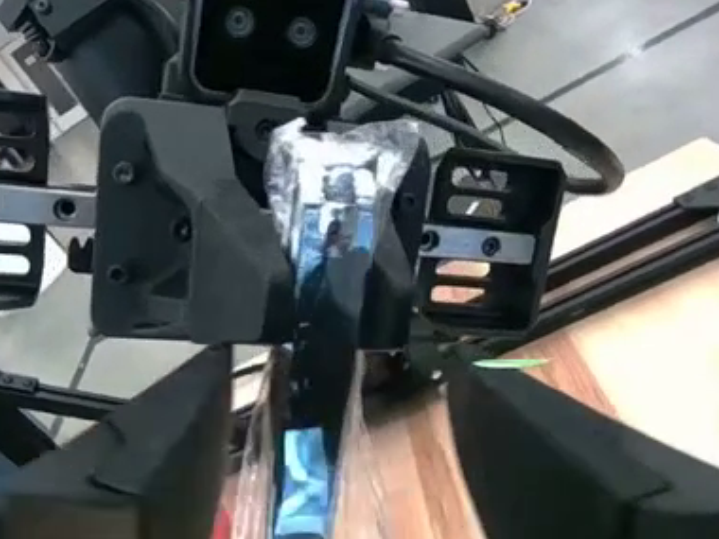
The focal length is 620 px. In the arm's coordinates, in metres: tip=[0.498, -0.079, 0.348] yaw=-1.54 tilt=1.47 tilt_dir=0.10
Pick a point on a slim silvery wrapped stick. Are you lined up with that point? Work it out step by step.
Slim silvery wrapped stick: at (316, 205)
Going straight down, the gripper lands at: (341, 368)
Error right in the image ≈ 0.012 m, ignoring height (the point only appears left of the landing spot because of the viewpoint)
Error up in the image ≈ -0.002 m
Image right, in the arm's axes = (cos(yaw), sin(yaw)) = (cos(-1.54), sin(-1.54)) = (0.031, -1.000)
Image up, in the arm's axes = (-sin(yaw), cos(yaw)) = (1.000, 0.031)
Move = error right × image right + error up × image up = 0.012 × (0.031, -1.000) + (-0.002) × (1.000, 0.031) = (-0.002, -0.012) m
Goal = tip + move = (0.498, -0.079) + (-0.002, -0.012) = (0.496, -0.091) m
Distance to move = √((-0.002)² + (-0.012)²) = 0.012 m
Lined up (within 0.02 m)? 0.012 < 0.02, so yes
